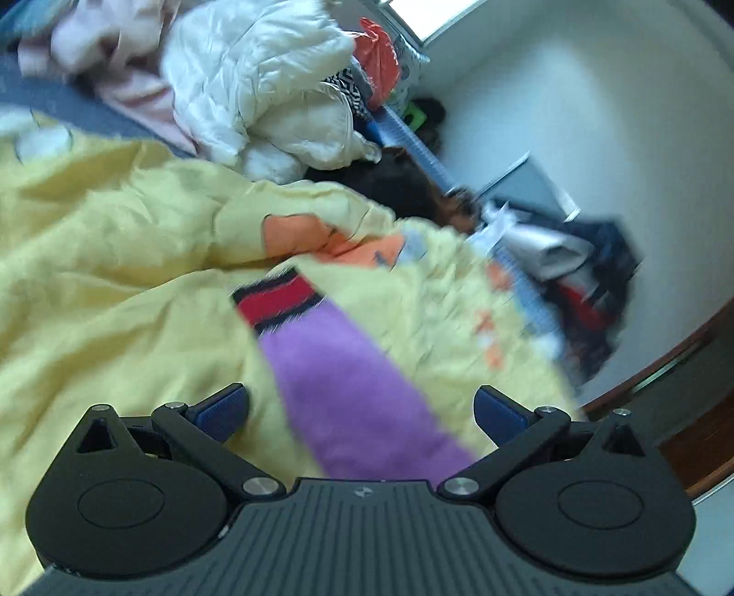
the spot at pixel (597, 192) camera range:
187.1 centimetres
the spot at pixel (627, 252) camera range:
164.3 centimetres
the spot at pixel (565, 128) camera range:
192.2 centimetres
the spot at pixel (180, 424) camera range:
8.0 centimetres
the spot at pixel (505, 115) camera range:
217.3 centimetres
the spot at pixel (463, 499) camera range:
5.7 centimetres
